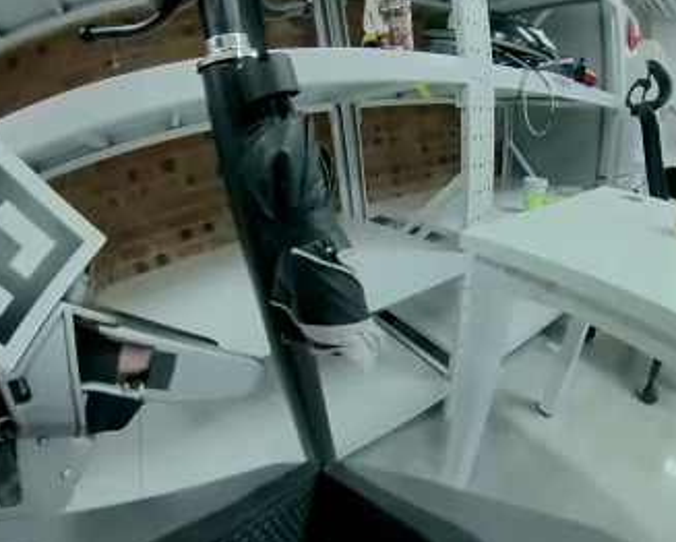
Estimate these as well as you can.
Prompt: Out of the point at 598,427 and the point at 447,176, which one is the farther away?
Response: the point at 447,176

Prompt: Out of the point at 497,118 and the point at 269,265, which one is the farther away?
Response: the point at 497,118

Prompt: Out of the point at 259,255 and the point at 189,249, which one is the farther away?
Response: the point at 189,249

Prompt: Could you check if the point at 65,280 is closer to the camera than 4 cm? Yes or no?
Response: no

